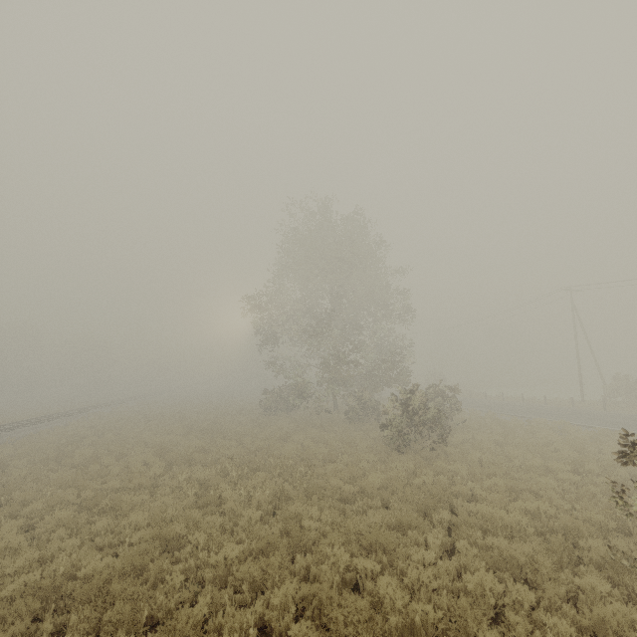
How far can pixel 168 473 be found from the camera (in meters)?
12.8

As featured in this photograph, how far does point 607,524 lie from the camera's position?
7.60 metres

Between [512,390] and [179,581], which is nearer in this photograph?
[179,581]

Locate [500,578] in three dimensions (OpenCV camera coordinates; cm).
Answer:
(366, 525, 643)

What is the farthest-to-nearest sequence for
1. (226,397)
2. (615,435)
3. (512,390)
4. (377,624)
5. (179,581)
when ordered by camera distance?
(512,390), (226,397), (615,435), (179,581), (377,624)

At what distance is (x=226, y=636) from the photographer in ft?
14.7

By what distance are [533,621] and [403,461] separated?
8130 millimetres

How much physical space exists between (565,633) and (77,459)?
1784cm

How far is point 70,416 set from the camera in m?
29.5

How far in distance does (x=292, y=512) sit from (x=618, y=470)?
11.6 meters

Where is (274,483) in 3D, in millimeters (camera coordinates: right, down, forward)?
(-1516, 5637, 10898)

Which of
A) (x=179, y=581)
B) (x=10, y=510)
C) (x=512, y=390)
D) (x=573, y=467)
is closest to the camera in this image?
(x=179, y=581)

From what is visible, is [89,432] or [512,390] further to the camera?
[512,390]

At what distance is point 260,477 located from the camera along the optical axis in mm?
11555

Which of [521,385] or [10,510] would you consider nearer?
[10,510]

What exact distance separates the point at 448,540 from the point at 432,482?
2943mm

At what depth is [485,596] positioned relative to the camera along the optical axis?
559 cm

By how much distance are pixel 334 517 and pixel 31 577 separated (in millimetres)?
6264

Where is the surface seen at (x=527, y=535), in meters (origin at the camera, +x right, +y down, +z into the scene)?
(5.02, 5.23, 7.66)

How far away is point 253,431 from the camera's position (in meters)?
20.5

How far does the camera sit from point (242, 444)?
18312 mm

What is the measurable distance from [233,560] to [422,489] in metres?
6.07

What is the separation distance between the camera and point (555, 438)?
53.2 feet
